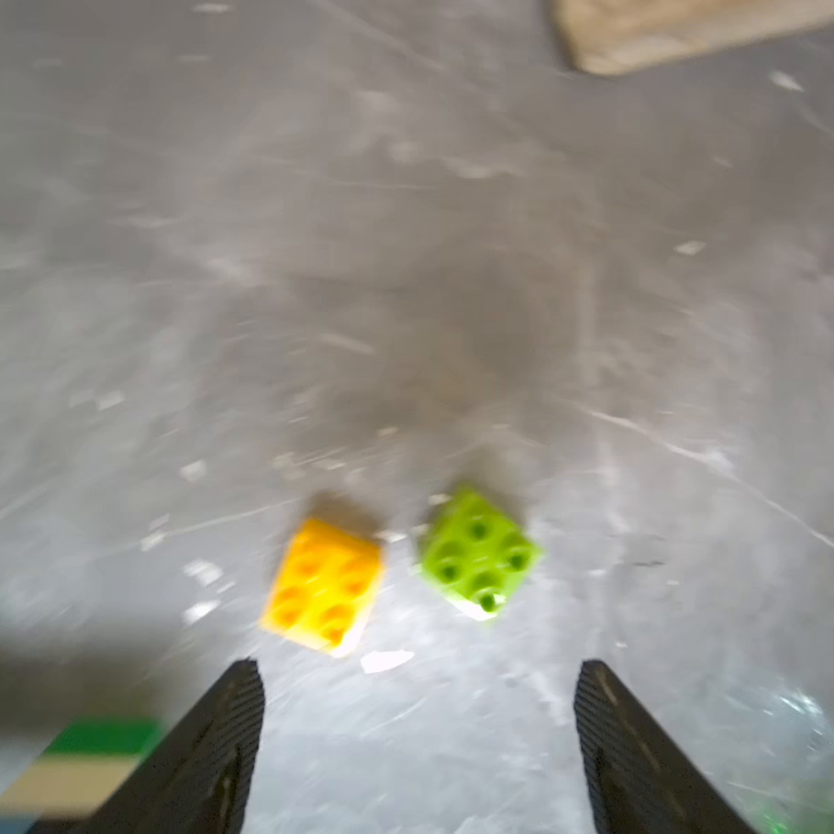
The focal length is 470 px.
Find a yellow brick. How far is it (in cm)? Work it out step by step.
Position in the image: (322, 595)
Endpoints: (280, 569), (370, 607)
Apparent size = √((370 - 280)² + (607 - 569)²) = 98 px
Real size ≈ 3.3 cm
Distance from the camera = focal length × real size / apparent size = 470 × 3.3 / 98 = 15.8 cm
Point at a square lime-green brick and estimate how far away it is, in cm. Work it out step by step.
Position in the image: (480, 557)
Endpoints: (443, 594), (506, 515)
Apparent size = √((506 - 443)² + (594 - 515)²) = 101 px
Real size ≈ 3.4 cm
Distance from the camera = focal length × real size / apparent size = 470 × 3.4 / 101 = 15.8 cm
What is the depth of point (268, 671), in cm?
18.1
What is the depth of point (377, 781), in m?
0.185
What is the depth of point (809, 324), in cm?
18.9
